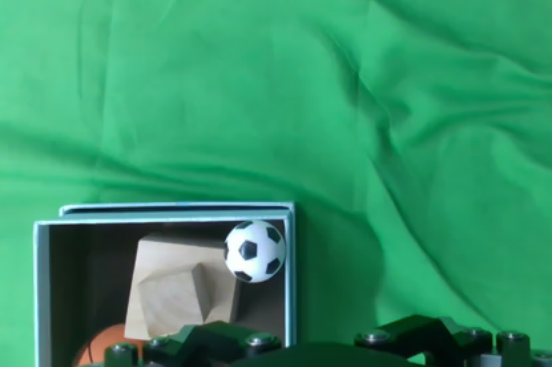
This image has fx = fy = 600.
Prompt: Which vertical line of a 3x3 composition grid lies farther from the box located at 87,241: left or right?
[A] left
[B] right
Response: [B] right

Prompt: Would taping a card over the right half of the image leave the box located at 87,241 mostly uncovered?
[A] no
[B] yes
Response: [B] yes

